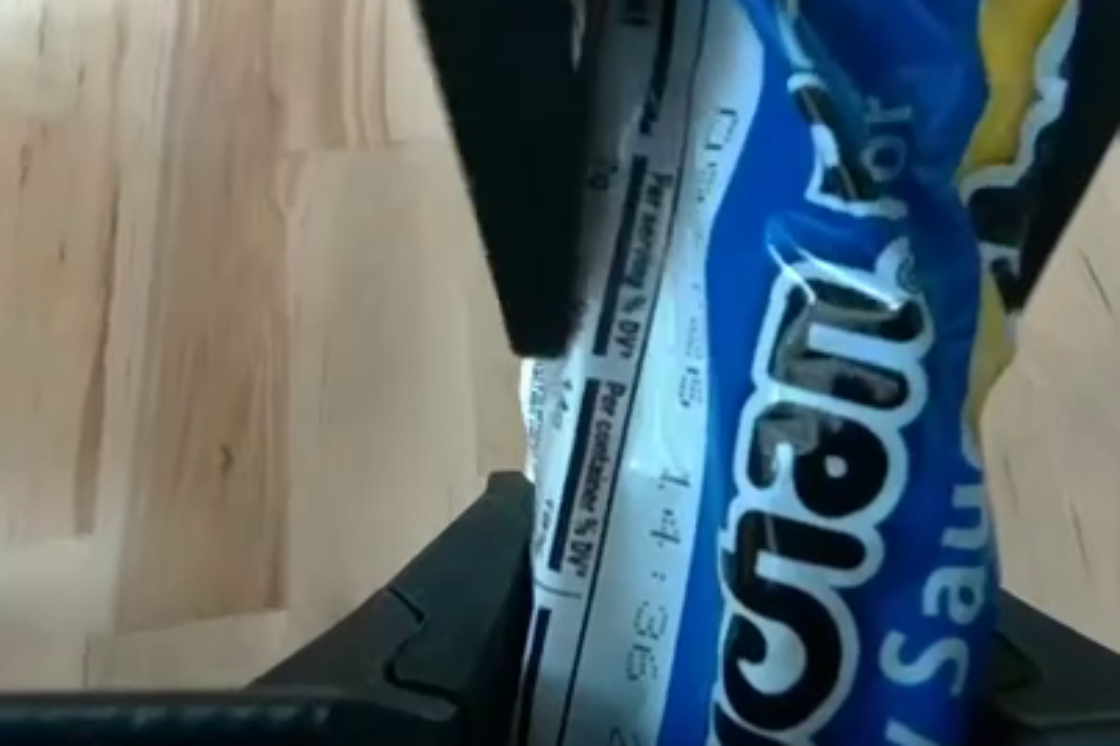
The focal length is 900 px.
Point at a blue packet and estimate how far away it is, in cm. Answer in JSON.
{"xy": [830, 12], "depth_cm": 5.3}
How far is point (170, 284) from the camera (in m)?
0.23
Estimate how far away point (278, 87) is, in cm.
24.8
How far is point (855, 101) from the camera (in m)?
0.05
